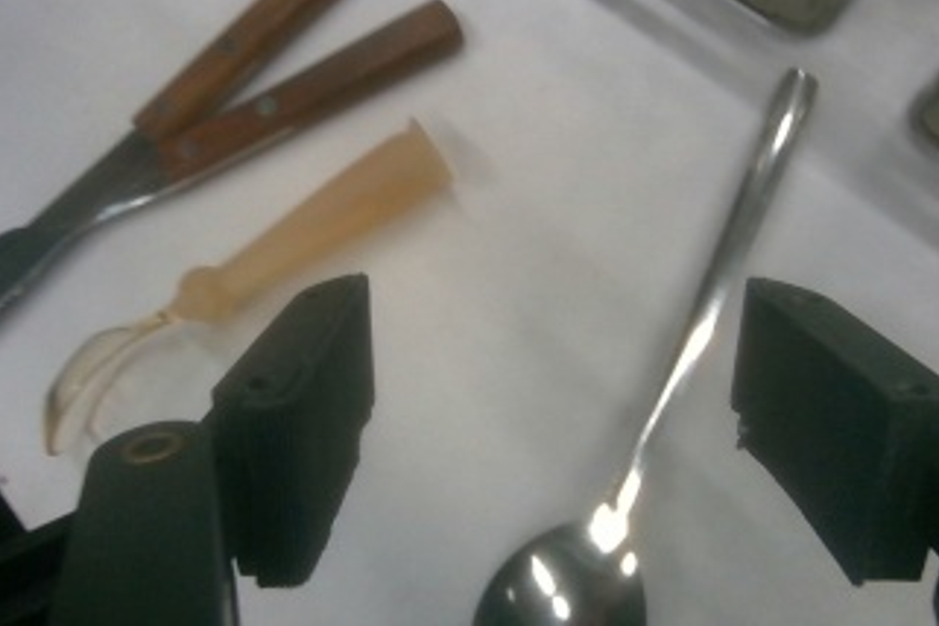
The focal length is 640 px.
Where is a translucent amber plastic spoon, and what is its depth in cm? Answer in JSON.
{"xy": [399, 171], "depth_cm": 16.9}
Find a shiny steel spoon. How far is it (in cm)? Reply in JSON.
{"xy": [568, 580], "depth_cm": 14.1}
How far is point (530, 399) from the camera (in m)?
0.164
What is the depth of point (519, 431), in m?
0.162
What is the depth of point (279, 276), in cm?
17.0
